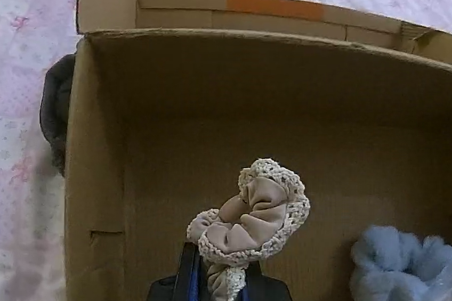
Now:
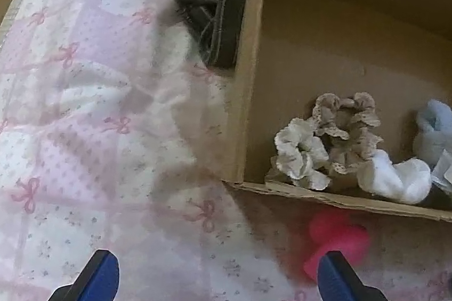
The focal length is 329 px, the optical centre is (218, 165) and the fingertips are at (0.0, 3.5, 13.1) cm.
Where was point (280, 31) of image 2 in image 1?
[168, 184]
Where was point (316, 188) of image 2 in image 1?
out of view
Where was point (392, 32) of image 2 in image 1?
[313, 143]
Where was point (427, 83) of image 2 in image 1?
[364, 199]
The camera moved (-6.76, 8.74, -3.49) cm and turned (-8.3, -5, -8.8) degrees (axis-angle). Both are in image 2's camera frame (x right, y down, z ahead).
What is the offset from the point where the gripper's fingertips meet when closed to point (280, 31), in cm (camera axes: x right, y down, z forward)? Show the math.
Same point in image 1: (168, 184)
Lens distortion: too large to triangulate
Depth ≈ 25.3 cm
Right of the camera ≈ 5.1 cm
Down from the camera ≈ -11.1 cm
From the fingertips = (right, down, depth) − fingertips = (5.1, -11.1, 25.3) − (0.0, 3.5, 13.1) = (5.1, -14.6, 12.2) cm
Between the fingers? no
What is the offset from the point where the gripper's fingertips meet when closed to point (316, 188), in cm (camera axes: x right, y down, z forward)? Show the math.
Same point in image 1: out of view, so can't triangulate
Depth ≈ 21.7 cm
Right of the camera ≈ 6.7 cm
Down from the camera ≈ 1.5 cm
From the fingertips = (right, down, depth) − fingertips = (6.7, 1.5, 21.7) − (0.0, 3.5, 13.1) = (6.7, -2.0, 8.6) cm
Between the fingers? no
